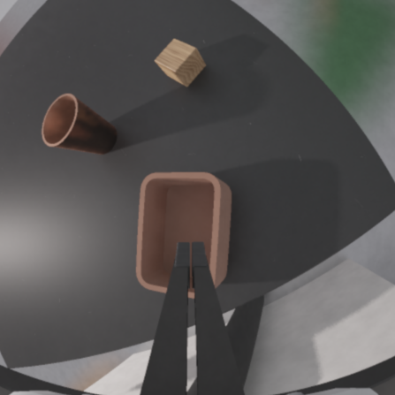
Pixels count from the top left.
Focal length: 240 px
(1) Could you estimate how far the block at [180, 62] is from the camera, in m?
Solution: About 0.278 metres
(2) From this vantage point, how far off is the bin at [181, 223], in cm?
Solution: About 30.3 centimetres
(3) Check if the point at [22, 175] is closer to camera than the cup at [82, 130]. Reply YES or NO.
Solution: NO
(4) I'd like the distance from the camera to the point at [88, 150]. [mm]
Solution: About 319 millimetres
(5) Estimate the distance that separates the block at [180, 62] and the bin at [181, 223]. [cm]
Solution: About 20.8 centimetres
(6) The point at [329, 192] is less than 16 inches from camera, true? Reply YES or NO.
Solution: YES
